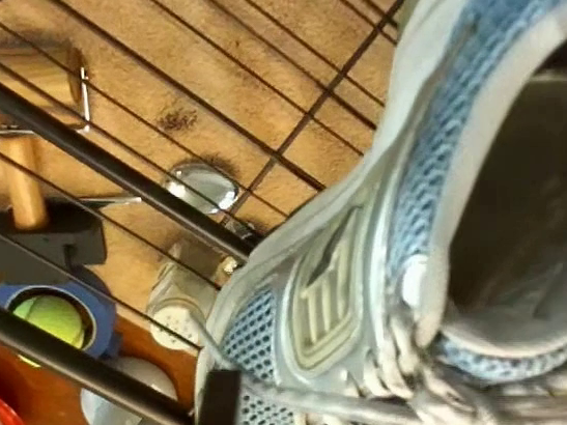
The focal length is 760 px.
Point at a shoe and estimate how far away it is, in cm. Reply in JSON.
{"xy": [423, 314], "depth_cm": 17.6}
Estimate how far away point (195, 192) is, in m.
0.591
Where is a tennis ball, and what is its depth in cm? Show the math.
Pixel: (45, 307)
Endpoints: (26, 299), (84, 331)
Size in pixels = √((84 - 26)² + (331 - 299)²) = 66 px
True size ≈ 5.6 cm
Distance from the camera = focal length · true size / size in pixels = 760 · 5.6 / 66 = 64.5 cm
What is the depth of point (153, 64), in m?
0.554
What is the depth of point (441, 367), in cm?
18.5
